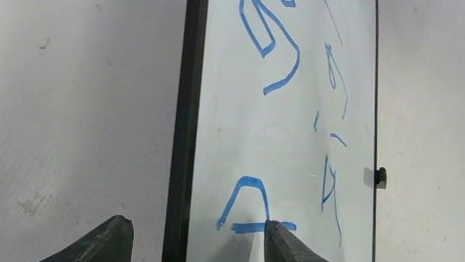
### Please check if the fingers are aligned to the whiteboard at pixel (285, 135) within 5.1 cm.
Yes.

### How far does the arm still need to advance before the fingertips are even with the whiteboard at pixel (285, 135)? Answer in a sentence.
Projected onto the approach axis, the distance from the fingertips to the whiteboard at pixel (285, 135) comes to 0.047 m.

